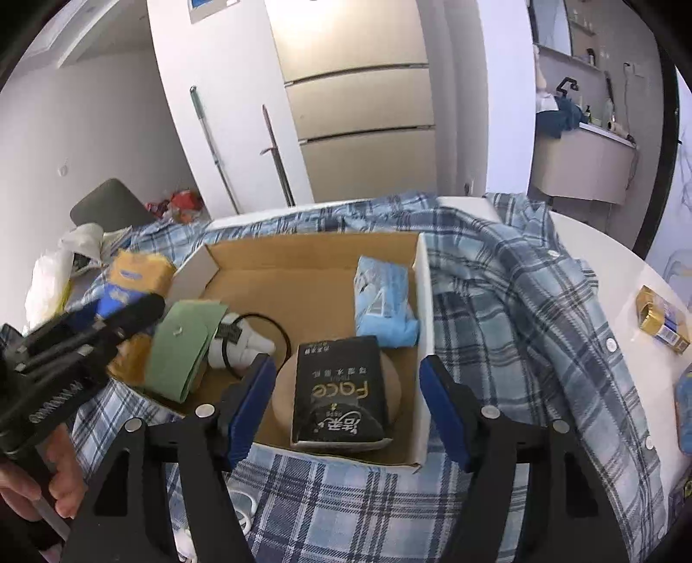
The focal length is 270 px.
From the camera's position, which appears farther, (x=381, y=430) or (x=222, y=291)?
(x=222, y=291)

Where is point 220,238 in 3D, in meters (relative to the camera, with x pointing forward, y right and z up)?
(0.357, -0.183, 0.074)

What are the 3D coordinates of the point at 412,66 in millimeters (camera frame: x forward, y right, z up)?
(665, 238, 783)

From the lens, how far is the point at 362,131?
0.867m

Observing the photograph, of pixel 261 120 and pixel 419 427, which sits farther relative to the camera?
pixel 261 120

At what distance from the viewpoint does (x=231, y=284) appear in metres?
0.276

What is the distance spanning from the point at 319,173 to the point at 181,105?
3.871ft

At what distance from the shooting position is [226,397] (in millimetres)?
81

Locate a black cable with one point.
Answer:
[242, 342]

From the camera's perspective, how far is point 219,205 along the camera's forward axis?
1674 millimetres

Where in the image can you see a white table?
(606,251)

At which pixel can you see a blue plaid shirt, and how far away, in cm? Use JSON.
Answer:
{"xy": [519, 303], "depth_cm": 16.8}

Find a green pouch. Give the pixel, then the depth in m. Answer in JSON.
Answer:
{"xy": [186, 347], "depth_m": 0.178}

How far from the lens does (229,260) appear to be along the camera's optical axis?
0.940 ft

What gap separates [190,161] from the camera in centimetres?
142.8

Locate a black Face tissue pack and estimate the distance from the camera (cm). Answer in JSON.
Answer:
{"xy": [337, 386], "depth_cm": 13.1}

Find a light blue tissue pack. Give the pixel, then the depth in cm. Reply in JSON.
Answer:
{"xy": [383, 303], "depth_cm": 17.3}

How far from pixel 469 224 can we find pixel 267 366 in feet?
0.723

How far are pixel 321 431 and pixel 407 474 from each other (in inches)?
2.45

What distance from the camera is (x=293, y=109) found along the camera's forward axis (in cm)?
81.8

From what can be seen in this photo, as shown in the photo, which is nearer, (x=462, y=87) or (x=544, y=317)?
(x=544, y=317)

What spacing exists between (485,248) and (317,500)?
23.4 centimetres

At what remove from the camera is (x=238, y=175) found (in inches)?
59.78
